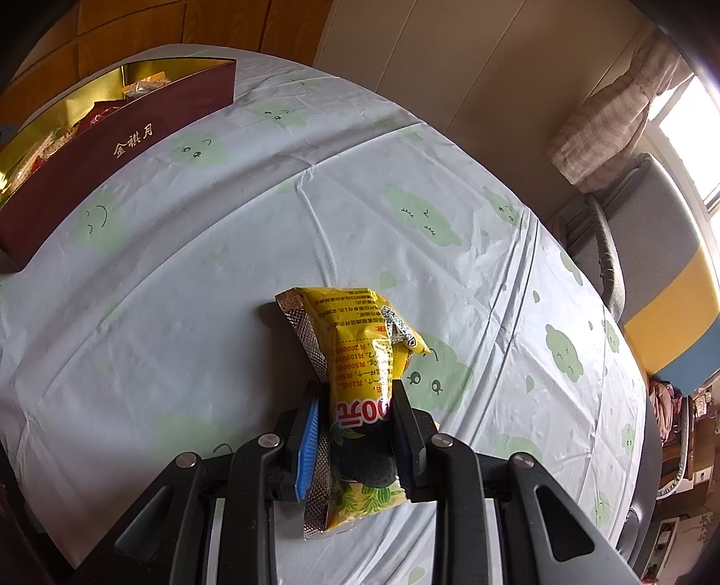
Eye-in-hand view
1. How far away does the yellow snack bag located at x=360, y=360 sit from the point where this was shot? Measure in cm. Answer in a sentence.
The camera is separated from the yellow snack bag located at x=360, y=360 by 10.8 cm.
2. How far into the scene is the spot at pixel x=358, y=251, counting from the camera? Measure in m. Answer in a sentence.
The spot at pixel x=358, y=251 appears at a camera distance of 0.168 m.
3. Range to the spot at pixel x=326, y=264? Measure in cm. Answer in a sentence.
The spot at pixel x=326, y=264 is at a depth of 15.7 cm.
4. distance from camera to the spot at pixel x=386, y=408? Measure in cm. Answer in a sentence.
In camera coordinates, the spot at pixel x=386, y=408 has a depth of 10.2 cm.
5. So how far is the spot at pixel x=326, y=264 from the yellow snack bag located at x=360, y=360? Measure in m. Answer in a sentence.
The distance from the spot at pixel x=326, y=264 to the yellow snack bag located at x=360, y=360 is 0.070 m.
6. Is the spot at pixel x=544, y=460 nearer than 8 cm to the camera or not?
no
